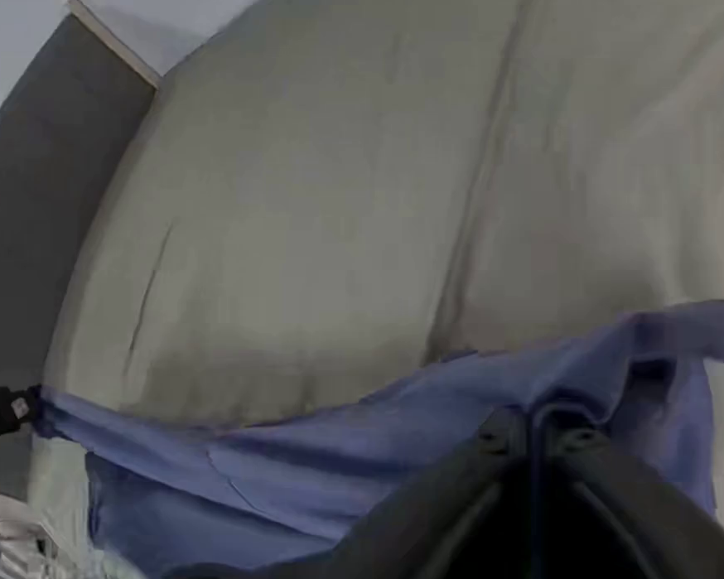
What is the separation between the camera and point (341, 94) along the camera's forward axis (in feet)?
1.69

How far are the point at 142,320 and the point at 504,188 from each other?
1.706 ft

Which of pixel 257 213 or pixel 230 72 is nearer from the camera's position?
pixel 257 213

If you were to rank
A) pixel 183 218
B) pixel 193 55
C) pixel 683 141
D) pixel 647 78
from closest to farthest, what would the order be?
pixel 683 141, pixel 647 78, pixel 183 218, pixel 193 55

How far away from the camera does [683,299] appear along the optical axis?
210mm

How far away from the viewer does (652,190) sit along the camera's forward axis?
0.24 meters

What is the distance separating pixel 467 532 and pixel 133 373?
0.61m

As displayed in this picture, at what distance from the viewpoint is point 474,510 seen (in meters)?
0.07

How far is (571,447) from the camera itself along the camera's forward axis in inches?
3.29

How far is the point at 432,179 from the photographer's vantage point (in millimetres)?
365

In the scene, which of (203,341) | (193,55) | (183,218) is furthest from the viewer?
(193,55)

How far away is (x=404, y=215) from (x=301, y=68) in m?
0.38

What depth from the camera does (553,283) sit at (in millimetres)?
266

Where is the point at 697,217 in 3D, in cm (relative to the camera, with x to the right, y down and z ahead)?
(18.9, -3.8, 21.8)

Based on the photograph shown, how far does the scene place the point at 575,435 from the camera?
89 mm

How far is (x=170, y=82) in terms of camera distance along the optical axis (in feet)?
3.81

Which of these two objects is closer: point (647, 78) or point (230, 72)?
point (647, 78)

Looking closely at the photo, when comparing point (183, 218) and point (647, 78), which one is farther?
point (183, 218)

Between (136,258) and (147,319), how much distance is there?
0.516 feet

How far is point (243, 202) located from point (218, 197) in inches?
2.86

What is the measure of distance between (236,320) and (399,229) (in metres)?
0.20

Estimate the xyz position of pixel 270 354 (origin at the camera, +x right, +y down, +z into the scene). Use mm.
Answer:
(-81, 57, 412)

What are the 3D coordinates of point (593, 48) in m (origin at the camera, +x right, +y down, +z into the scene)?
(0.178, -0.196, 0.312)
